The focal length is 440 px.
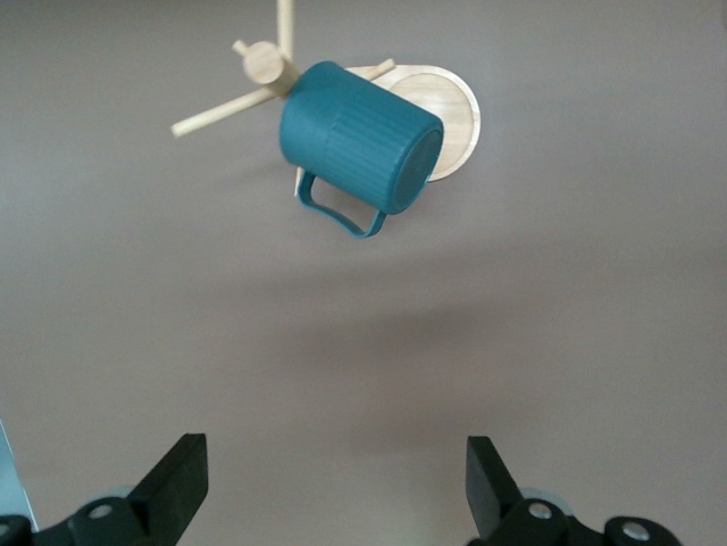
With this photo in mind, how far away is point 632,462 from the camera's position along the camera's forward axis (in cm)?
62.7

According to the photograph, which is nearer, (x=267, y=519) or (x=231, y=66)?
(x=231, y=66)

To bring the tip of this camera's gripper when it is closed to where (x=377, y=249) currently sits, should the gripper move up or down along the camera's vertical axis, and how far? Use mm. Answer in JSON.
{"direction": "up", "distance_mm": 99}

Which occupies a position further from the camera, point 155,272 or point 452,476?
point 452,476

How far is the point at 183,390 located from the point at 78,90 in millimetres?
423

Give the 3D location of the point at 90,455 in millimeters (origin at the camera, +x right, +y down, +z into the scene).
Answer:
(-425, 273, 670)

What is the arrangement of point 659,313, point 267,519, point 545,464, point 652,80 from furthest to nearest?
point 267,519, point 545,464, point 659,313, point 652,80

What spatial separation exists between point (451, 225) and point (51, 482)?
0.726m

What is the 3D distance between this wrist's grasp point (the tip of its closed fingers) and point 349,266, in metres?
0.431

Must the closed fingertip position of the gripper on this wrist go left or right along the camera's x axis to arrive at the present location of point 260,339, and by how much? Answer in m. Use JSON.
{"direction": "left", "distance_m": 0.138}

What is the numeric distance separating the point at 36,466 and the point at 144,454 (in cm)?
17.7

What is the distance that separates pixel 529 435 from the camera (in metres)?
0.627

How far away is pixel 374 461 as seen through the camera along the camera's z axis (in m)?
0.649

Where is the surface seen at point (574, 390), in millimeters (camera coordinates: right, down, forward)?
(288, 157, 609)

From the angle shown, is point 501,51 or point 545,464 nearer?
point 501,51

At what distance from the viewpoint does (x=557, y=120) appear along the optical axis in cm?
53.6

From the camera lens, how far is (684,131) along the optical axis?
0.531 metres

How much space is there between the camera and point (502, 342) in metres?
0.600

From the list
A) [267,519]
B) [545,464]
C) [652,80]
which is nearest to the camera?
[652,80]

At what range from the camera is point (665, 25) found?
50.8 cm

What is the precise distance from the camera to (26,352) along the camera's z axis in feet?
2.093

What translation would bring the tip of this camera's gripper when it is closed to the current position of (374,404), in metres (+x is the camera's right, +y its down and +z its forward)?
(0.021, 0.118, 0.465)

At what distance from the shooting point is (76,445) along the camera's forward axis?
2.189 feet

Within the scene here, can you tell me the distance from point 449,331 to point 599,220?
23.9 centimetres

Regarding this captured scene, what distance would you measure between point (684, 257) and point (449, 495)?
463mm

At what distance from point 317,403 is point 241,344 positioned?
137 mm

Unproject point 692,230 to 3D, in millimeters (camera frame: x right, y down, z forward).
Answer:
(414, -60, 555)
